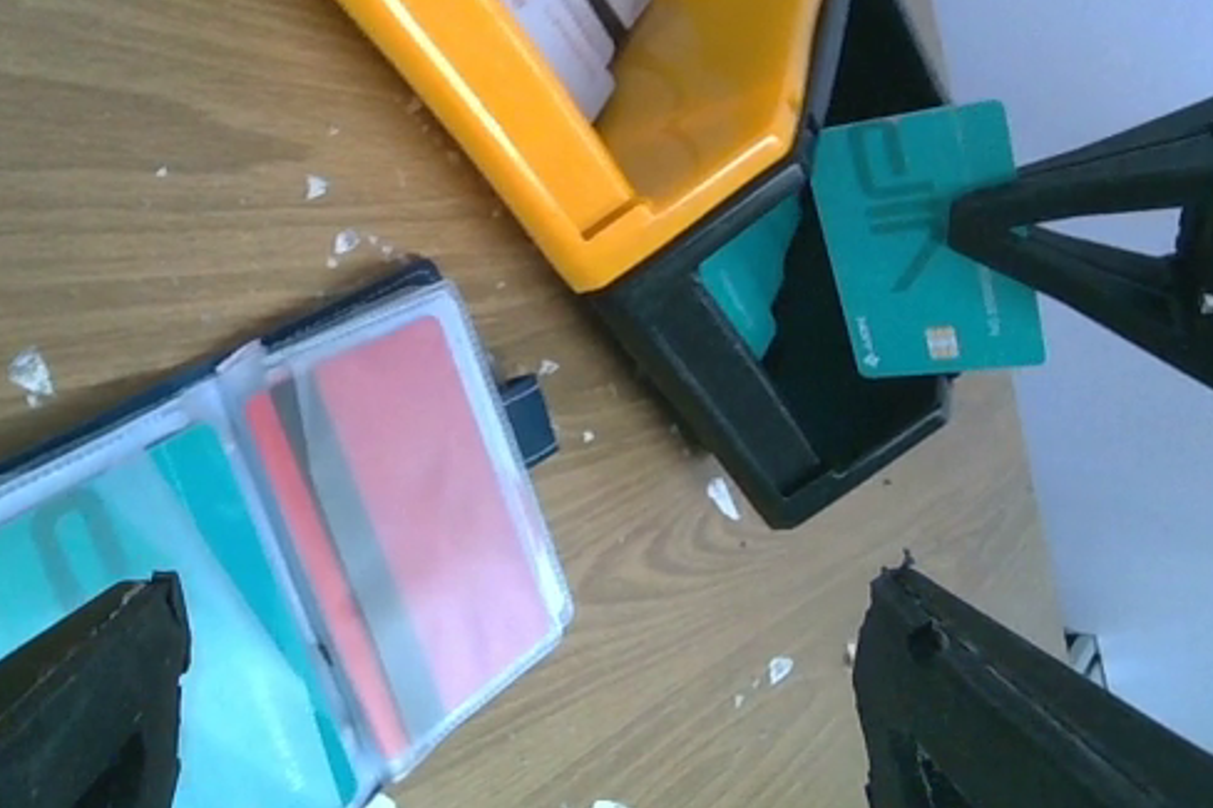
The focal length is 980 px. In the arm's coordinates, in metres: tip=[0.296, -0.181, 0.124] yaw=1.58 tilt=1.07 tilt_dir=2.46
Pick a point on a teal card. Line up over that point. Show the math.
Teal card: at (925, 312)
Going straight down, the gripper lands at: (18, 620)
Error right in the image ≈ 0.213 m
Error up in the image ≈ 0.081 m
Image right, in the arm's axes = (cos(yaw), sin(yaw)) = (cos(1.58), sin(1.58)) = (-0.009, 1.000)
Image up, in the arm's axes = (-sin(yaw), cos(yaw)) = (-1.000, -0.009)
Move = error right × image right + error up × image up = 0.213 × (-0.009, 1.000) + 0.081 × (-1.000, -0.009) = (-0.083, 0.212) m
Goal = tip + move = (0.296, -0.181) + (-0.083, 0.212) = (0.213, 0.031) m
Distance to move = √((-0.083)² + 0.212²) = 0.228 m
Lined up already (within 0.02 m)? 0.228 ≥ 0.02, so no
